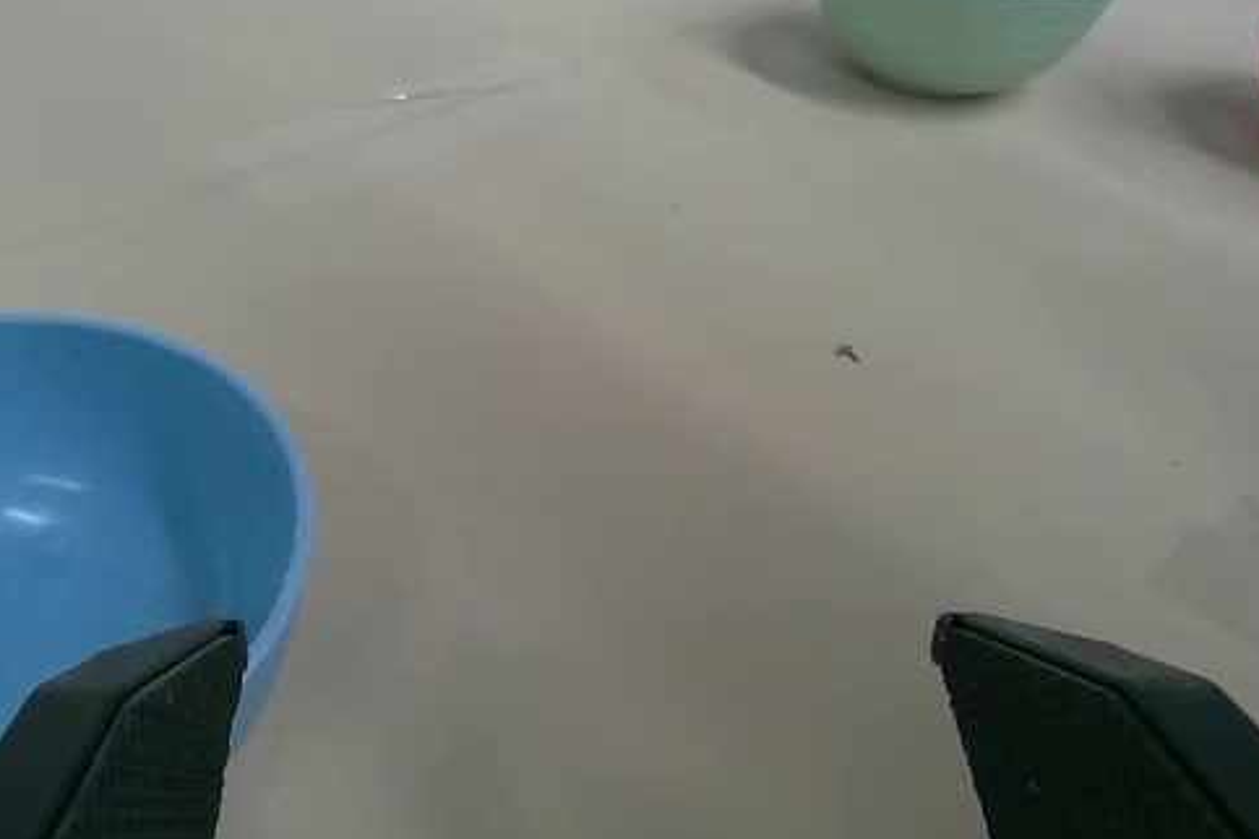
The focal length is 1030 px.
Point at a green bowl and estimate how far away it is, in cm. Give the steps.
Position in the image: (942, 11)
Endpoints: (824, 14), (1098, 14)
Size in pixels = 1098 − 824 = 274 px
Physical size ≈ 10.7 cm
Distance from the camera = focal length × physical size / size in pixels = 1030 × 10.7 / 274 = 40.2 cm
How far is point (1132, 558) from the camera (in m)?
0.265
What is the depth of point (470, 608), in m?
0.236
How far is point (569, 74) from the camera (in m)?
0.450
